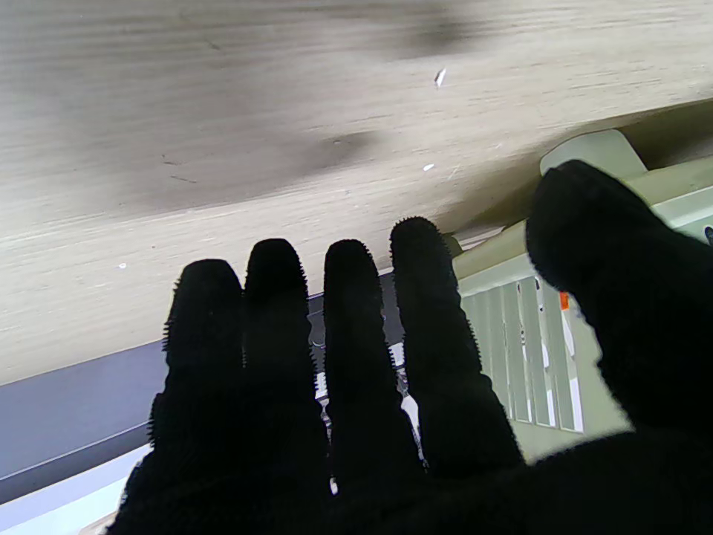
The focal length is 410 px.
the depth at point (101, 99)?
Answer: 89 mm
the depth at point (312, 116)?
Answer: 125 mm
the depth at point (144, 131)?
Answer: 104 mm
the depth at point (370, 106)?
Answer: 130 mm
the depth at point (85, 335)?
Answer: 342 mm
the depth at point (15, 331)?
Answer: 255 mm
